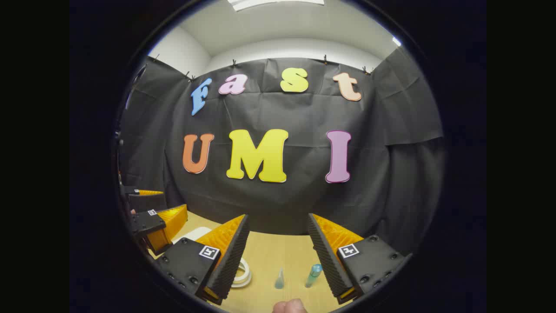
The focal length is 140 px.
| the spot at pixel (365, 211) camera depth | 67.1 cm |
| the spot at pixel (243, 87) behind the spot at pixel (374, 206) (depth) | 21.3 cm |
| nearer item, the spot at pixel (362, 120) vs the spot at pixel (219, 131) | the spot at pixel (362, 120) |
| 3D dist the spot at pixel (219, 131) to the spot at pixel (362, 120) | 97.7 cm |
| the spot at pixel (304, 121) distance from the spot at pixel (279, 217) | 64.1 cm |
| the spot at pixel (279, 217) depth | 70.9 cm |
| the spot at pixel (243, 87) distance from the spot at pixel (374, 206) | 133.4 cm |
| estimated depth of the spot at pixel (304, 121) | 76.7 cm |
